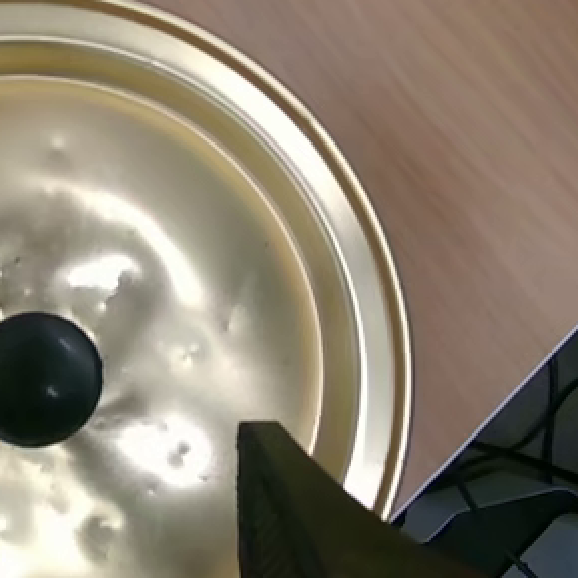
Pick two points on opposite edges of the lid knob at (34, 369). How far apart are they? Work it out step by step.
Real size ≈ 2.7 cm
Edges: (34, 312), (34, 446)
Size in pixels = 446 − 312 = 134 px
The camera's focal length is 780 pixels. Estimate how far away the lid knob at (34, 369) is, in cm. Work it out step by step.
Distance = focal length × real size / size in pixels = 780 × 2.7 / 134 = 15.7 cm
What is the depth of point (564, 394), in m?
1.027
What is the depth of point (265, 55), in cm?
26.2
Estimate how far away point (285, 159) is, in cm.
17.9
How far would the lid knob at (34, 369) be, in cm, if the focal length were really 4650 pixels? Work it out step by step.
Distance = focal length × real size / size in pixels = 4650 × 2.7 / 134 = 93.7 cm
